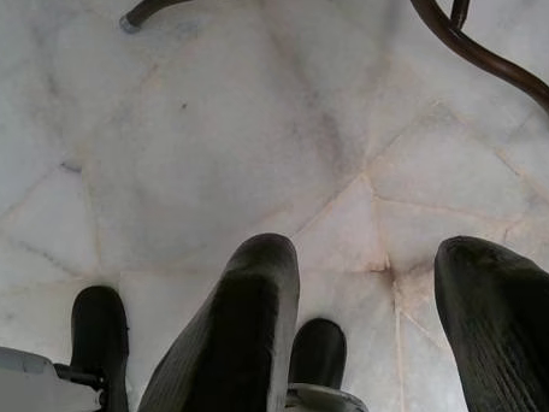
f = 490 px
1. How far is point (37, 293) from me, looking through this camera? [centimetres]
68.2 centimeters
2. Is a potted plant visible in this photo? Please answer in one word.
No
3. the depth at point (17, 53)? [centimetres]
74.4 centimeters
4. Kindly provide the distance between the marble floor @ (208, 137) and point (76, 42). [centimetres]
25.4 centimeters
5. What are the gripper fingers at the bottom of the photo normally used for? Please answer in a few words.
Grasping and holding objects
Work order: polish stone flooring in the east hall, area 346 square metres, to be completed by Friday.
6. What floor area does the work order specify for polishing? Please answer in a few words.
346 square metres
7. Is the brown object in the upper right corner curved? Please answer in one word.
Yes
